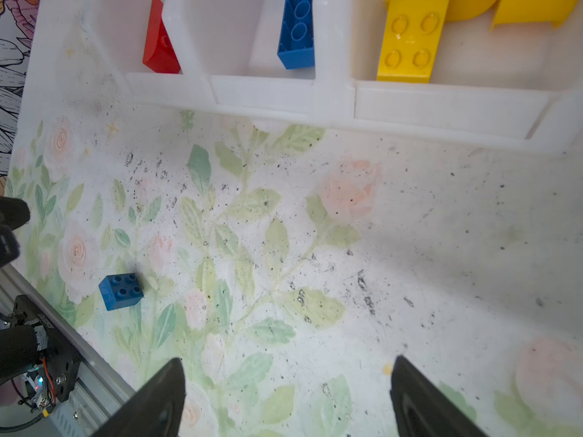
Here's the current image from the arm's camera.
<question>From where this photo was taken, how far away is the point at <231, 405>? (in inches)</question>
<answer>Approx. 8.8in.</answer>
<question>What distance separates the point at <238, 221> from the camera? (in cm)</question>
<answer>Approx. 23.6cm.</answer>
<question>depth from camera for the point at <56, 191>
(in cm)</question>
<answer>Approx. 38.8cm.</answer>
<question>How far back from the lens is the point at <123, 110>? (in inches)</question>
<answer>Approx. 12.9in.</answer>
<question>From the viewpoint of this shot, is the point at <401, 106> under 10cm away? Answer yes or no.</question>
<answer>No.</answer>
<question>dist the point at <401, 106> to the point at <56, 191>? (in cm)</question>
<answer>Approx. 50.3cm.</answer>
